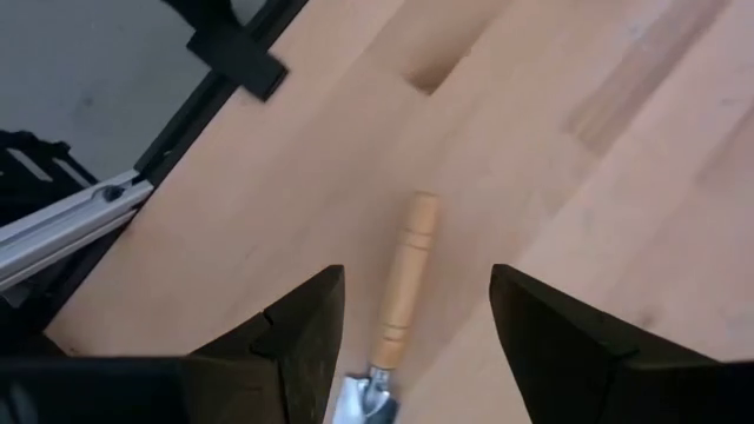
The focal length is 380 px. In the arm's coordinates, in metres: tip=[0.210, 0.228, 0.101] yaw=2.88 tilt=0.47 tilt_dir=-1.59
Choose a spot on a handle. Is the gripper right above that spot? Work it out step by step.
Handle: pixel (415, 283)
Spot straight below the gripper: (420, 265)
Error right in the image ≈ -0.003 m
Error up in the image ≈ -0.010 m
Image right, in the arm's axes = (cos(yaw), sin(yaw)) = (cos(2.88), sin(2.88)) = (-0.966, 0.259)
Image up, in the arm's axes = (-sin(yaw), cos(yaw)) = (-0.259, -0.966)
Move = error right * image right + error up * image up = -0.003 * (-0.966, 0.259) + (-0.010) * (-0.259, -0.966) = (0.005, 0.009) m
Target = tip + move = (0.210, 0.228) + (0.005, 0.009) = (0.215, 0.237) m
Length of the move = sqrt(0.005^2 + 0.009^2) = 0.010 m
Lined up (within 0.02 m)? 0.010 < 0.02, so yes
